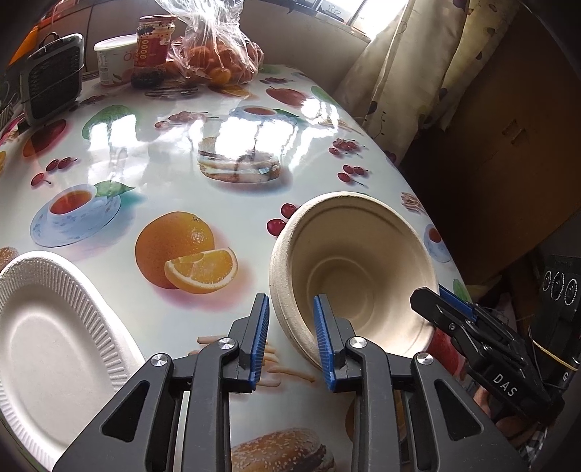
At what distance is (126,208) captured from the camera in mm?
152

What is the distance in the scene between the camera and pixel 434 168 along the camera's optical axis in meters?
0.789

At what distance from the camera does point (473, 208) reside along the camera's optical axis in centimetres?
68.1

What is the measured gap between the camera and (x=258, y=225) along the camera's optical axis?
19.5 centimetres

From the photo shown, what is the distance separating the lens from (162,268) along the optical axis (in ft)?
0.473

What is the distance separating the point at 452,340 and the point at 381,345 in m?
0.056

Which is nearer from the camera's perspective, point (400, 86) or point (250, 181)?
point (250, 181)

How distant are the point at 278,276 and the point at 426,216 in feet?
1.037

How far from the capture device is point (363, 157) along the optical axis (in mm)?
333

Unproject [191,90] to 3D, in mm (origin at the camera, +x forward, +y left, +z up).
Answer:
(279, 162, 253)

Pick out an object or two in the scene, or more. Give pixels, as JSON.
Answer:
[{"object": "plate", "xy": [47, 337]}]

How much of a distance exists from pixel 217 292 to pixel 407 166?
3.348 feet

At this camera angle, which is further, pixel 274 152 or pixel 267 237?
pixel 274 152

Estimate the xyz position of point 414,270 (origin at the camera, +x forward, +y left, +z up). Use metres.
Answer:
(0.163, -0.103, -0.022)

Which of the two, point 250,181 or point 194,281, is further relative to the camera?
point 250,181

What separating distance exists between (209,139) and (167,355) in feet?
0.769

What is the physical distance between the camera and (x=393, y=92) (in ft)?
1.410

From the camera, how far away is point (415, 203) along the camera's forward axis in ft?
1.066
